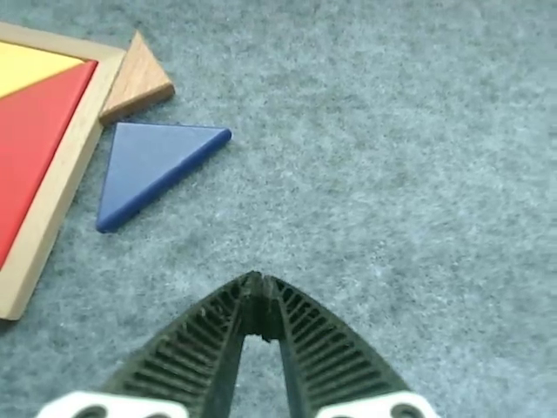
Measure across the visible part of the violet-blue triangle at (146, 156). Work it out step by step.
Real size ≈ 3.5 cm
Edges: (120, 122), (169, 187)
Size in the image = √((169 − 120)² + (187 − 122)²) = 81 px
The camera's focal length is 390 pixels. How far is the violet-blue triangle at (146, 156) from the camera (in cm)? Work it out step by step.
Distance = focal length × real size / size in the image = 390 × 3.5 / 81 = 16.9 cm
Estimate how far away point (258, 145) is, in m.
0.173
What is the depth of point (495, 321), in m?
0.152
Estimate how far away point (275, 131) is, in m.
0.176
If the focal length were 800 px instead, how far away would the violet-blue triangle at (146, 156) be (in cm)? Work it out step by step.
Distance = focal length × real size / size in the image = 800 × 3.5 / 81 = 34.6 cm
